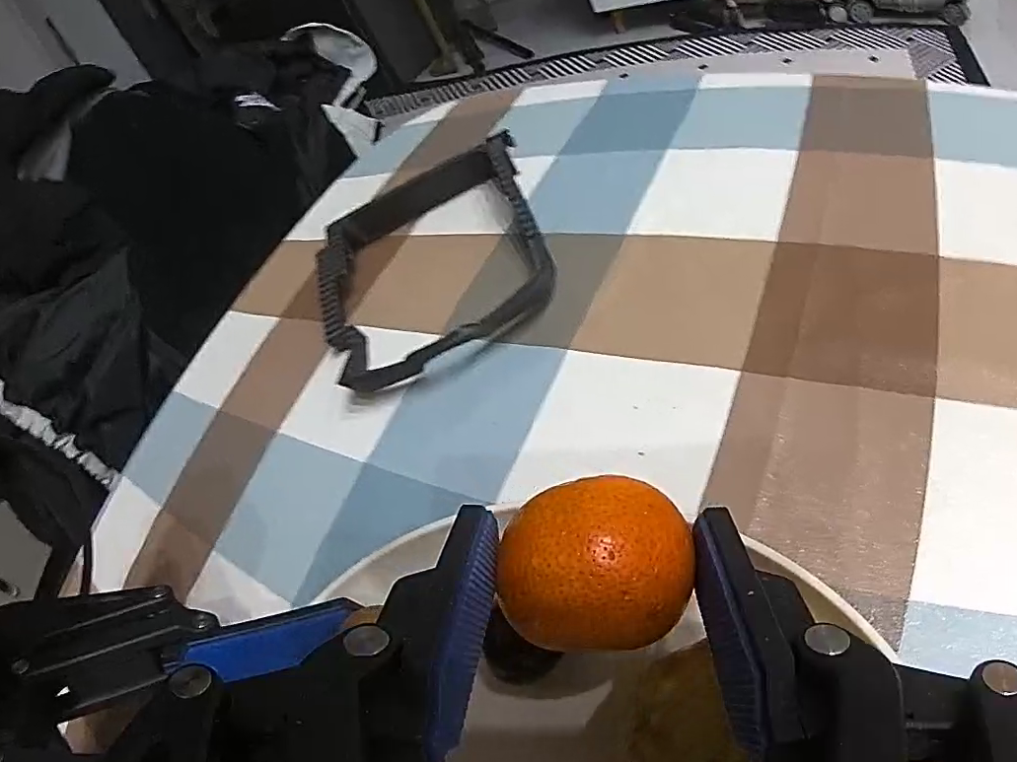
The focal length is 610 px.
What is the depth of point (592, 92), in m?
0.356
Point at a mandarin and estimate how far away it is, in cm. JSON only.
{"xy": [595, 563], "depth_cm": 10.5}
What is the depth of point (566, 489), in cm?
11.9
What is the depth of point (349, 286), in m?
0.307
